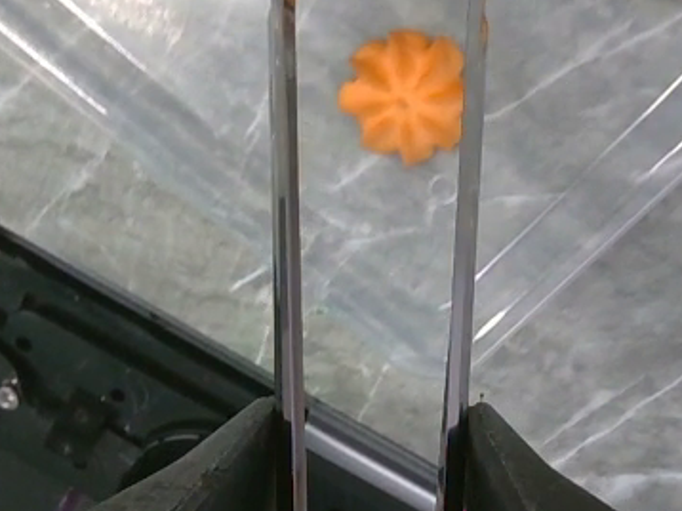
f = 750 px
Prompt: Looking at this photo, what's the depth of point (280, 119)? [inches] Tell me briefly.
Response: The distance from the camera to point (280, 119) is 10.2 in.

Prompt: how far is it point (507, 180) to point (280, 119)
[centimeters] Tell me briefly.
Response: In the real scene, point (507, 180) and point (280, 119) are separated by 8.0 cm, point to point.

